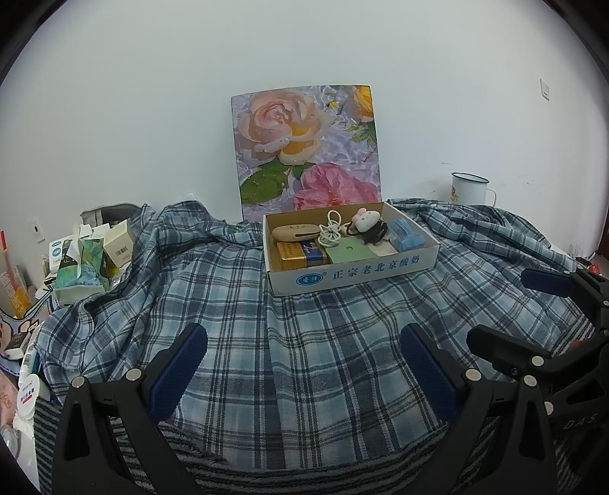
(1) To grasp the plush toy, what opening width is needed in cm? No need to be exact.
Solution: approx. 6cm
(2) Which object has the greater depth, the plush toy or the box at (286, 282)?
Solution: the plush toy
(3) Which object, the white mug or the striped cloth at (307, 380), has more distance to the camera?
Solution: the white mug
(4) Using depth, how far is the plush toy at (366, 224) from the box at (286, 282) in cm? No need to be exact.
Solution: approx. 16cm
